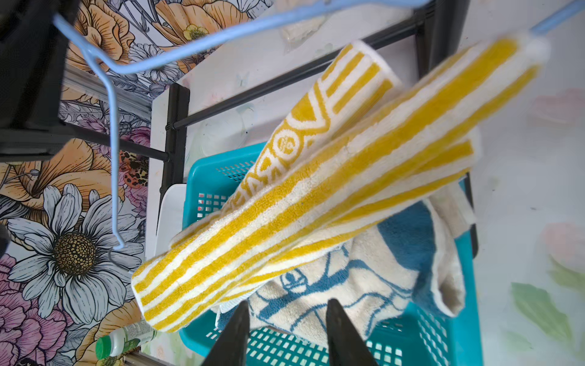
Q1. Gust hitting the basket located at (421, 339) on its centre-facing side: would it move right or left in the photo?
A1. Right.

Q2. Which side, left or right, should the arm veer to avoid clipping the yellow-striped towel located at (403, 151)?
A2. Left.

